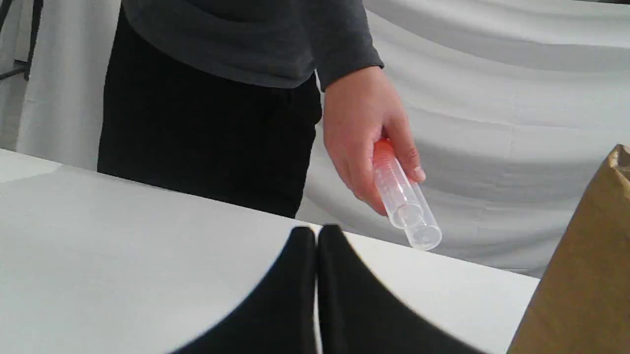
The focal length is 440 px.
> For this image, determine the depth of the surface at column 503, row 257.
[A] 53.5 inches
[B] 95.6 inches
A
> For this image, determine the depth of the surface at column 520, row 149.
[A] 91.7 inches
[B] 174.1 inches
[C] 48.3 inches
C
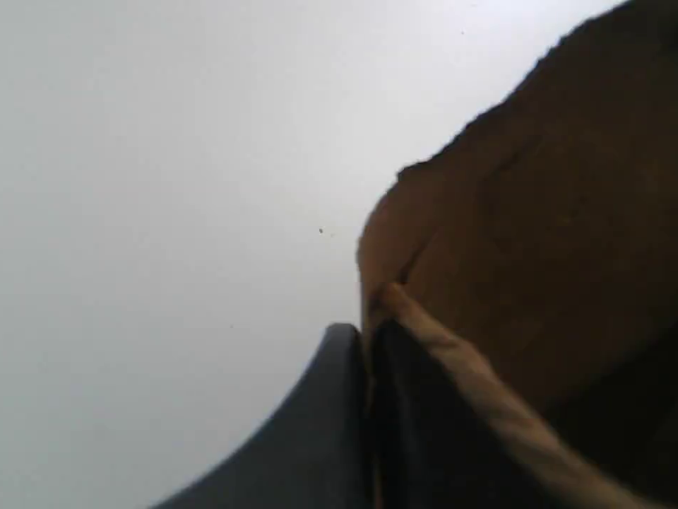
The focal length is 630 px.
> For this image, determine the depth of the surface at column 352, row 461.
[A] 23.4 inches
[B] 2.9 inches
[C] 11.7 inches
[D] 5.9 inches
B
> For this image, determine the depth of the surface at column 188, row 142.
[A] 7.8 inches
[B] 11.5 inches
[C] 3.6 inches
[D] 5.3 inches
B
